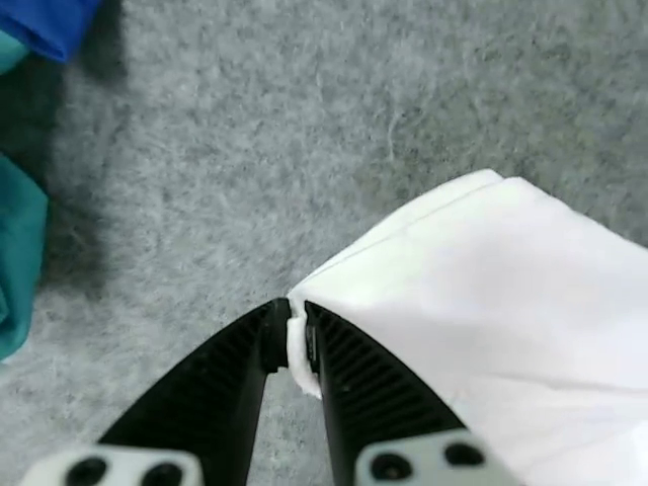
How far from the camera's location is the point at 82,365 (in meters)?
0.202

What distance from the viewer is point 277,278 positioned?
18.6 cm

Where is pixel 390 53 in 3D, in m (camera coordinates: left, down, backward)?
(-0.026, -0.062, -0.154)

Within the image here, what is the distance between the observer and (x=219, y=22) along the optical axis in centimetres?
15.1

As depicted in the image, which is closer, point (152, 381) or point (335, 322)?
point (335, 322)

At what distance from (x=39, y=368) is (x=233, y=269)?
0.100 metres

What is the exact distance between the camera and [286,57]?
15.5cm

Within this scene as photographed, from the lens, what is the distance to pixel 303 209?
0.572 ft

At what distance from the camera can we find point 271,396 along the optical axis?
0.682ft

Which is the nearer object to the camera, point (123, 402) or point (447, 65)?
point (447, 65)

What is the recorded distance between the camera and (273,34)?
0.153 m

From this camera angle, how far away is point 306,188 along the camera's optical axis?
0.171m

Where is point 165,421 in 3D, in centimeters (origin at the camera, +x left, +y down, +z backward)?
(2.6, 3.3, -8.4)

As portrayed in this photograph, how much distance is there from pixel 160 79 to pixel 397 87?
8.1cm

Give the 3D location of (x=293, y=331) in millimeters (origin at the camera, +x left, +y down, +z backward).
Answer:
(5, 25, -124)

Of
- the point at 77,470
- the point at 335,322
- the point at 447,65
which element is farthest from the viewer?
the point at 447,65

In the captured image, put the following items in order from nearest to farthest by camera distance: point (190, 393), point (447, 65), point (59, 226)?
point (190, 393) < point (447, 65) < point (59, 226)

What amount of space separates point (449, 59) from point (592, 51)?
48mm

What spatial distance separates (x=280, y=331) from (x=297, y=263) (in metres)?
0.063

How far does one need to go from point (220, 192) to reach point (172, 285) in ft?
0.148

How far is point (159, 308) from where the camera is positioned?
192 millimetres

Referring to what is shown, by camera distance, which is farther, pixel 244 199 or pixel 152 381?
pixel 152 381

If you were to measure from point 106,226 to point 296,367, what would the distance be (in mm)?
100
